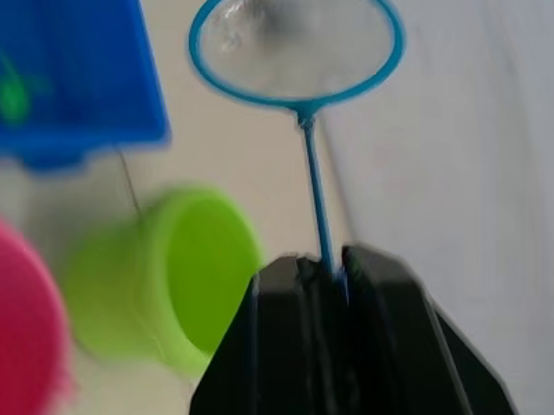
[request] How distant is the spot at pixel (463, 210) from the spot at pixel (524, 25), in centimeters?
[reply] 23.7 cm
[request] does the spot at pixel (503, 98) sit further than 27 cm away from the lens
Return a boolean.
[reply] true
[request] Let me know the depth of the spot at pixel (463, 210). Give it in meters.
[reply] 0.718 m
